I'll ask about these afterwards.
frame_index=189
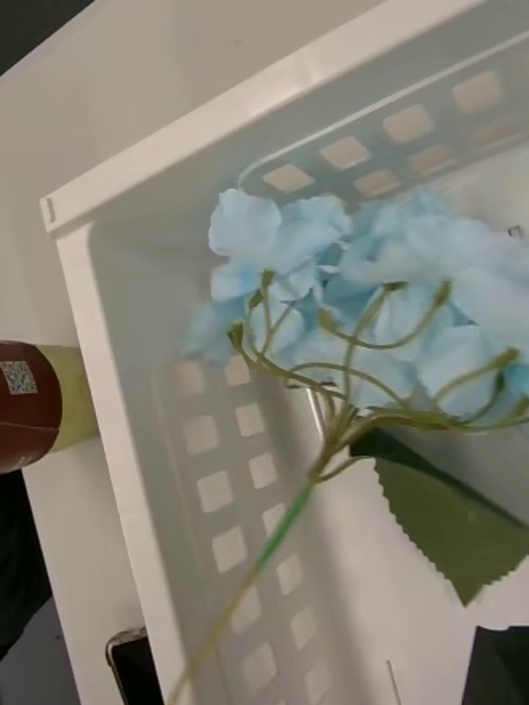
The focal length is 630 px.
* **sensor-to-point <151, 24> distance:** 36.3 cm
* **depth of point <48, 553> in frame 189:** 41.7 cm
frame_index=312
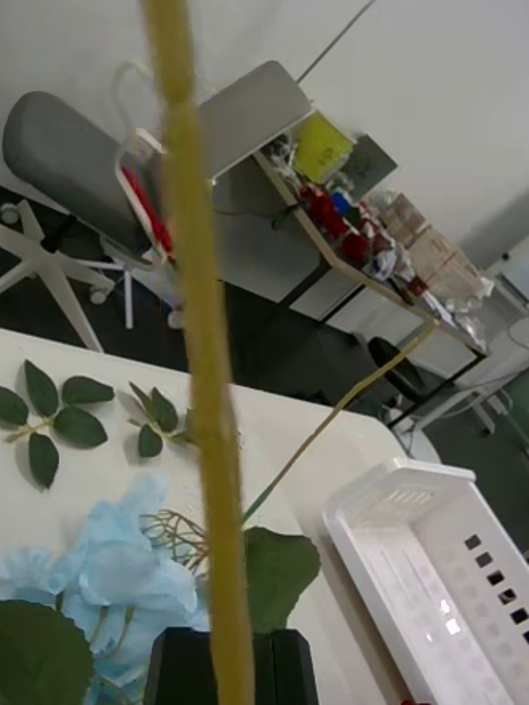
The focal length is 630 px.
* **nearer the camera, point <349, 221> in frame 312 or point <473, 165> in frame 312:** point <349, 221> in frame 312
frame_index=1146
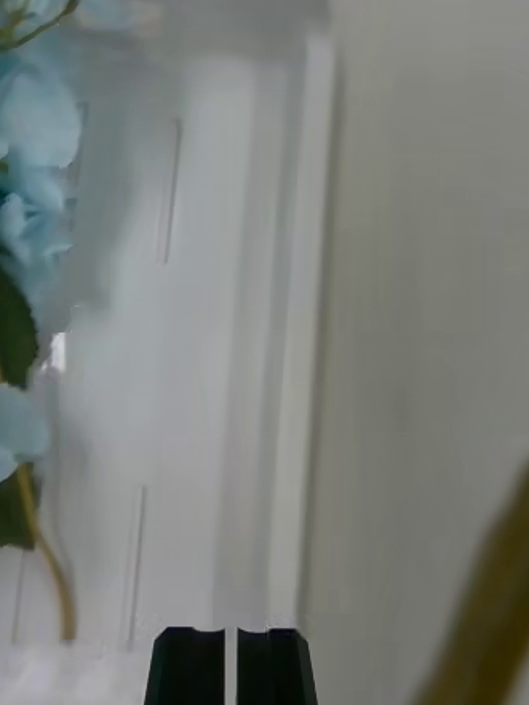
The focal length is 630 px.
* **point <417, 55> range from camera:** 32.5 cm
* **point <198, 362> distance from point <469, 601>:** 17.4 cm
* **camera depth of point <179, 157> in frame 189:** 21.6 cm
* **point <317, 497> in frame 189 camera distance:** 32.1 cm
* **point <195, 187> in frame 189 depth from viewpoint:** 23.7 cm
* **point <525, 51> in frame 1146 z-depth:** 33.1 cm
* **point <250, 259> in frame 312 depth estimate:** 300.6 cm
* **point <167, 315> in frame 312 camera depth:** 246.8 cm
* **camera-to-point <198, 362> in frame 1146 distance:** 29.4 cm
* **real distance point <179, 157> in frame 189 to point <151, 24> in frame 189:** 19.8 cm
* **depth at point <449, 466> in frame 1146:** 31.3 cm
